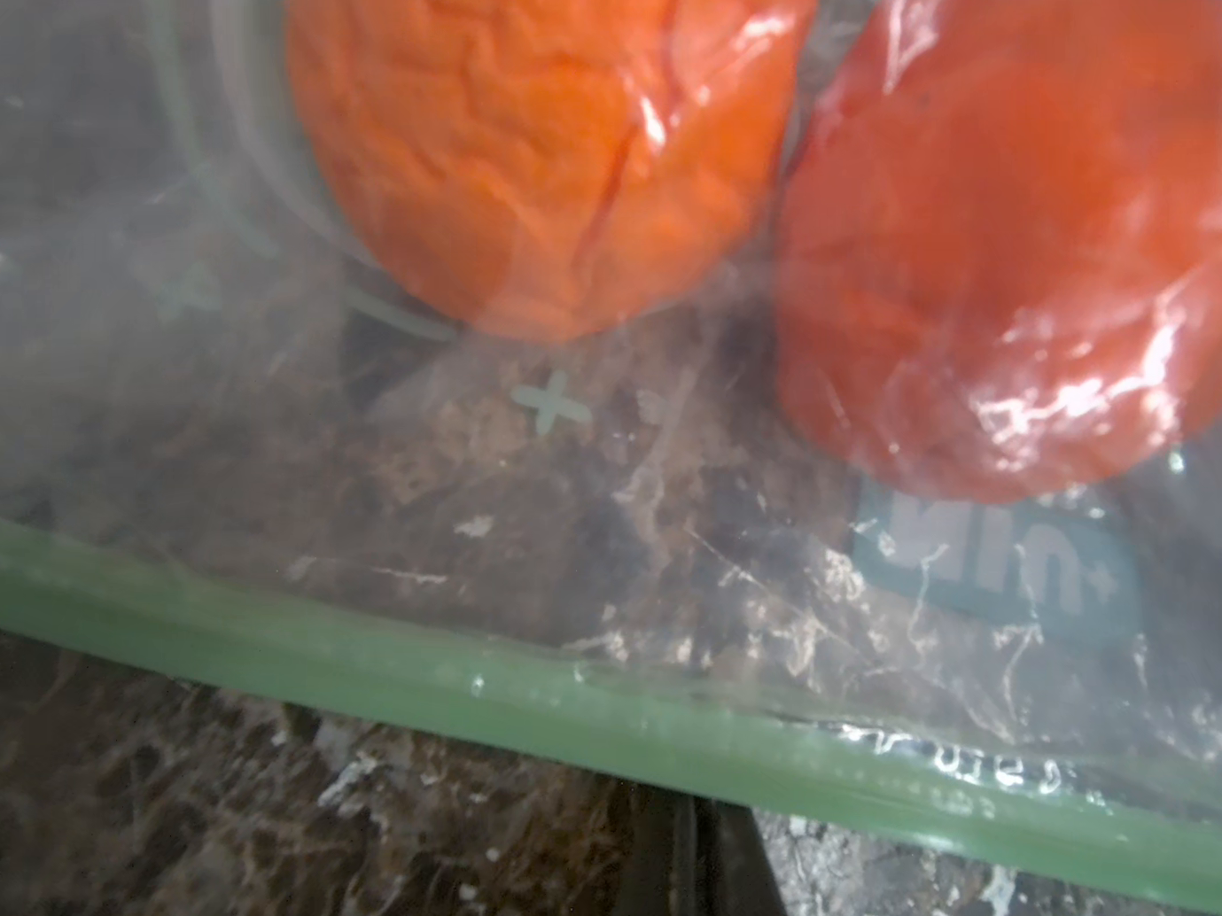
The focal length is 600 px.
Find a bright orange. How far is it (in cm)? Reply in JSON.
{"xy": [548, 102], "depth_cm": 6.6}
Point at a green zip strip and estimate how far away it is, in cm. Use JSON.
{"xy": [501, 693], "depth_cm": 9.7}
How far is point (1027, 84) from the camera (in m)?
0.068
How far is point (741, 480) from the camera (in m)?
0.114
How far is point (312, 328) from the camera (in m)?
0.101
